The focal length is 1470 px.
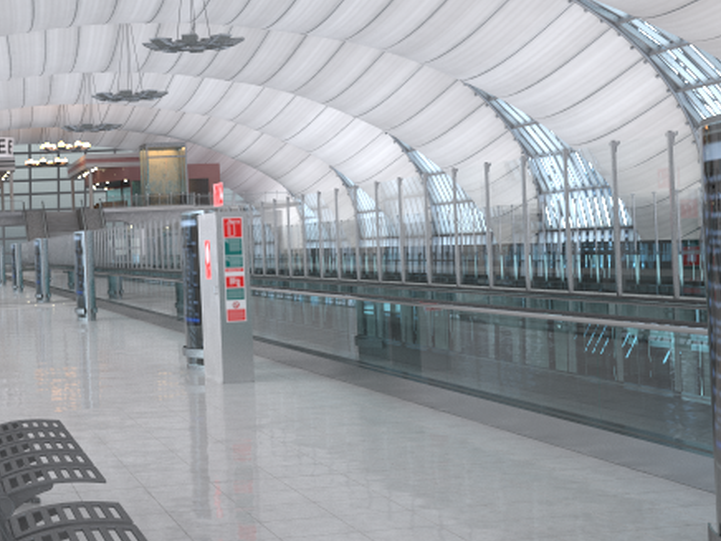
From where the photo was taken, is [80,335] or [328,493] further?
[80,335]

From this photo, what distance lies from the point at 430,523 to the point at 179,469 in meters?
2.56

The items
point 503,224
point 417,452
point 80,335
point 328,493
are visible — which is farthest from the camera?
point 80,335

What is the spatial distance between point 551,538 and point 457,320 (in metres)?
5.18

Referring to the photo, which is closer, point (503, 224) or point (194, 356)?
point (503, 224)

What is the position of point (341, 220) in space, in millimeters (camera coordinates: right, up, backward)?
(-280, 708, -21017)

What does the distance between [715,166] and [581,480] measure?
11.2ft

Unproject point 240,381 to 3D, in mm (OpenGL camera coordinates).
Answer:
(-1272, -1175, -15545)

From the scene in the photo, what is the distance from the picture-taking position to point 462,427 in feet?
37.2

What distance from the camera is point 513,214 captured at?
1501 cm

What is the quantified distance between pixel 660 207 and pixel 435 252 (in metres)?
5.38

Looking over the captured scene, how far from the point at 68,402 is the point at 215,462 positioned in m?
4.52

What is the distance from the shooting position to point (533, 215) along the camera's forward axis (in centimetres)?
1454

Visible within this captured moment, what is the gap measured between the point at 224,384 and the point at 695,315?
19.0 feet

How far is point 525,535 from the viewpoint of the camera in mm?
7277

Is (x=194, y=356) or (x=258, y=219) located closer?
(x=194, y=356)

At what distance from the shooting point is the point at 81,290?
1192 inches

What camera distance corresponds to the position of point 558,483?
8724mm

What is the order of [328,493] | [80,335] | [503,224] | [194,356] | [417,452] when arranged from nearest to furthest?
1. [328,493]
2. [417,452]
3. [503,224]
4. [194,356]
5. [80,335]

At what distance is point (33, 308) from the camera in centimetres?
3809

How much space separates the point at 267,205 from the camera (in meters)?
25.5

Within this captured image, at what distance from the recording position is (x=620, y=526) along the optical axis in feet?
24.4

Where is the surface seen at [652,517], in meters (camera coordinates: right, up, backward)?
(1.46, -1.24, -7.67)
